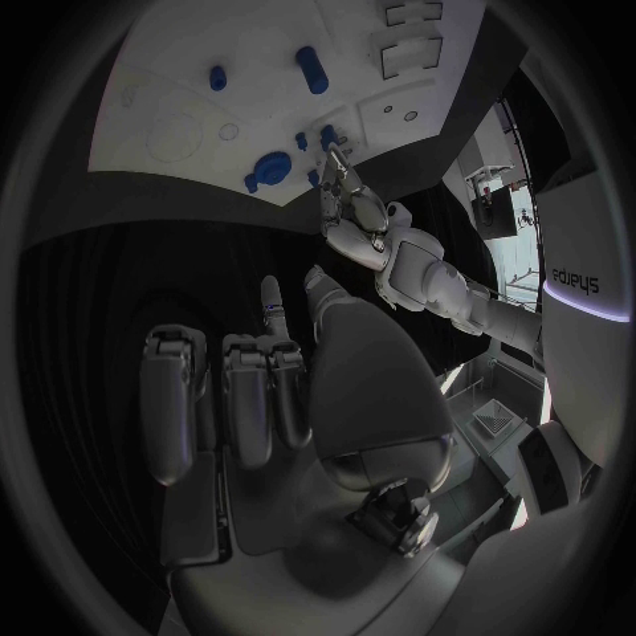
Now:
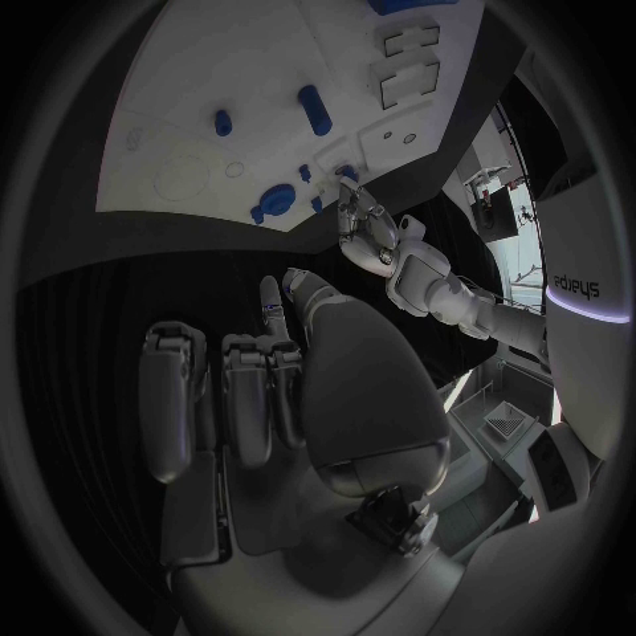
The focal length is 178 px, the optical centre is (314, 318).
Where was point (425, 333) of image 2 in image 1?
[420, 323]
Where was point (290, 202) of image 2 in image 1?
[286, 171]
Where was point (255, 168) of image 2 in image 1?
[249, 132]
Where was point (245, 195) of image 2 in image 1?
[239, 161]
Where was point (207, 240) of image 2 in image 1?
[199, 208]
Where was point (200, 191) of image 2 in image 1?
[193, 153]
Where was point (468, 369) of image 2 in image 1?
[459, 363]
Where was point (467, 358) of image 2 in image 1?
[459, 352]
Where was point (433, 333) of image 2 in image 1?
[428, 324]
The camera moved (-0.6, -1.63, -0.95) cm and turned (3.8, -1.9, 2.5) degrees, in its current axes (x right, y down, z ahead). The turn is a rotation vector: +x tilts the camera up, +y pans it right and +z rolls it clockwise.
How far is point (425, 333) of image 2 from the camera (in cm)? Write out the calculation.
Match in image 1: (420, 323)
Lens distortion: too large to triangulate
Estimated depth ≈ 108.7 cm
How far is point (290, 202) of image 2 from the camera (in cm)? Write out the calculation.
Match in image 1: (286, 171)
Lens distortion: too large to triangulate
Estimated depth ≈ 26.9 cm
